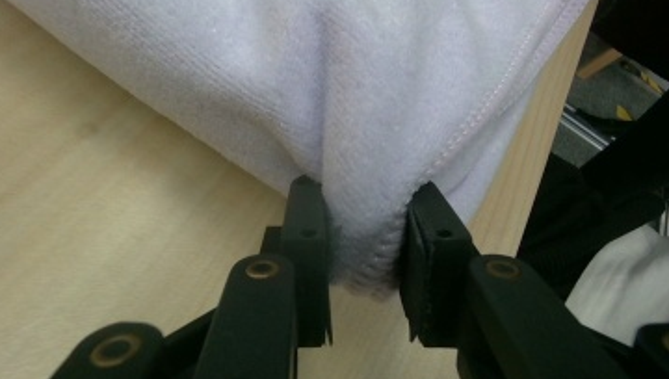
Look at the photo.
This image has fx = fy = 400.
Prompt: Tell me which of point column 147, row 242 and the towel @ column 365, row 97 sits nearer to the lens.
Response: towel @ column 365, row 97

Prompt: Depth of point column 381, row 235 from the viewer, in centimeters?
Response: 9.2

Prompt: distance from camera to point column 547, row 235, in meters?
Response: 0.250

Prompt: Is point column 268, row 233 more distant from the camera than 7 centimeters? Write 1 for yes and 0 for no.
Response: 1

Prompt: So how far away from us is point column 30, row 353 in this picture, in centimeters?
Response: 10.3

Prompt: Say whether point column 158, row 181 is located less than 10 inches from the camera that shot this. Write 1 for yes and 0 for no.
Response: 1

